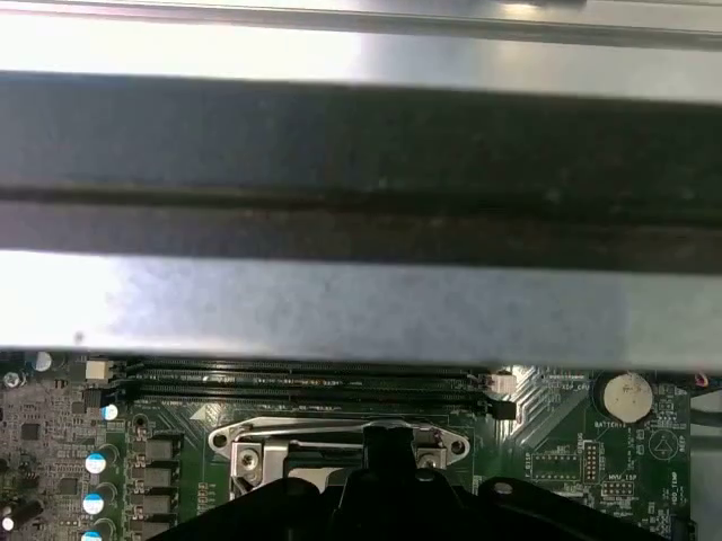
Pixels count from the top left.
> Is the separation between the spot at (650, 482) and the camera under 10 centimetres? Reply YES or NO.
NO
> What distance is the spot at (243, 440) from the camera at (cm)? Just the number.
17.3
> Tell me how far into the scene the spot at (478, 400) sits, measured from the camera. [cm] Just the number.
17.4
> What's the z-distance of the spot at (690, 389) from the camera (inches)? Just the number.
7.1
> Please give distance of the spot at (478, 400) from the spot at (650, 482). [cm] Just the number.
8.0
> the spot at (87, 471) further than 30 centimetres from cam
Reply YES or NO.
NO
